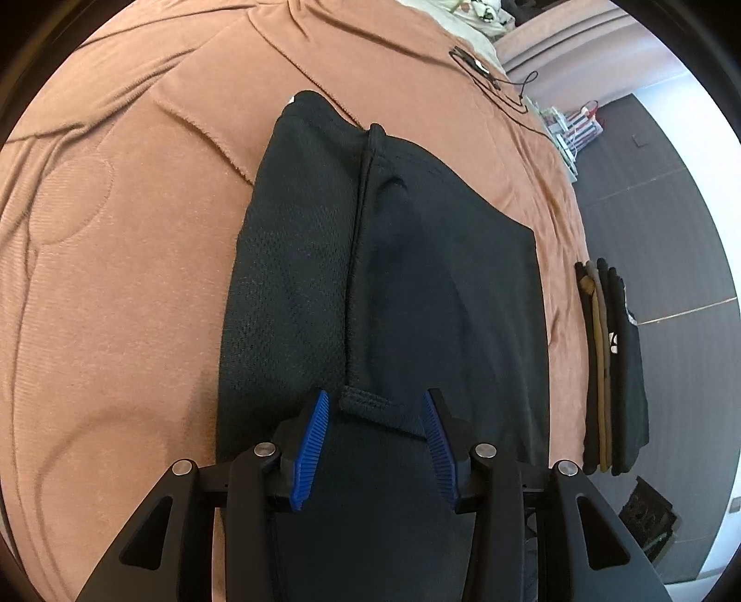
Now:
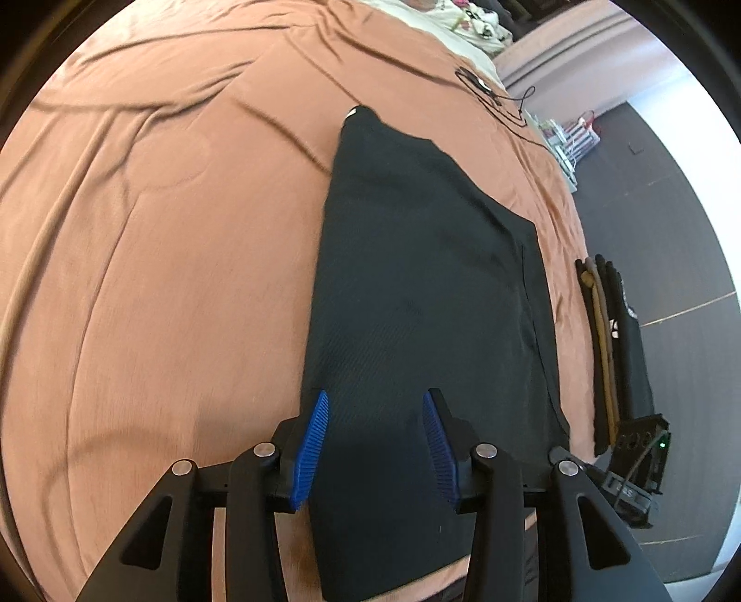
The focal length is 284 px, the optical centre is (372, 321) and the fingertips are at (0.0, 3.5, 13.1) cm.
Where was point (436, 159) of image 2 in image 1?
[404, 154]
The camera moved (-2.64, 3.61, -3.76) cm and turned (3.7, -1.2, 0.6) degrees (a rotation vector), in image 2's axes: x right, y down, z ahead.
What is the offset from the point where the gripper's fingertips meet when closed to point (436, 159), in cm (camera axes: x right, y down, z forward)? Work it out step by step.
In image 1: (404, 154)
Lens distortion: too large to triangulate
Estimated depth ≈ 19.6 cm
Right of the camera ≈ 5.1 cm
Down from the camera ≈ -12.8 cm
From the fingertips = (right, down, depth) - fingertips = (5.1, -12.8, 19.6) - (0.0, 3.5, 13.1) = (5.1, -16.3, 6.5) cm
Between the fingers? no
